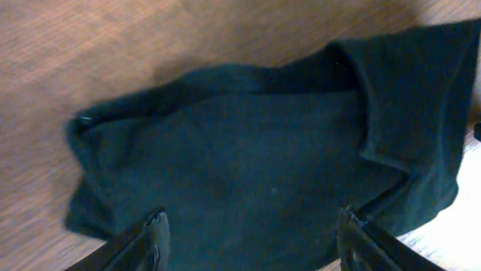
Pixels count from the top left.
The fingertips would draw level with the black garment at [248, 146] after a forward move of 7 centimetres.
